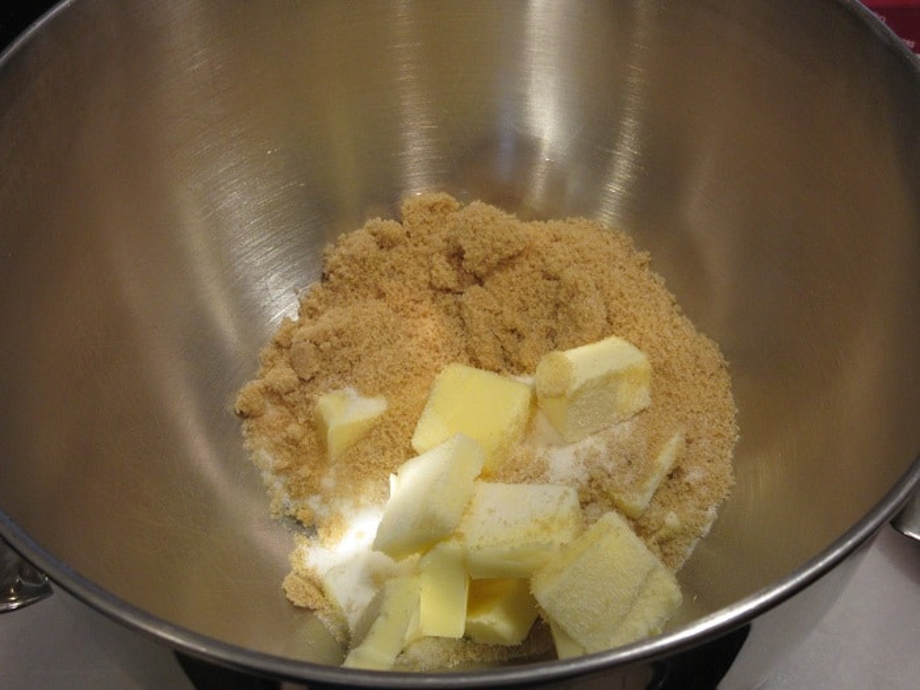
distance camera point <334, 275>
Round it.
44 cm
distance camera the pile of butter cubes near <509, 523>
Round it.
37 cm
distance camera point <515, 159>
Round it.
46 cm
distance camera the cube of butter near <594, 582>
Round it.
35 cm
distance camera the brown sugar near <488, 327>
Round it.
43 cm
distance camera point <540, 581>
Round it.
35 cm
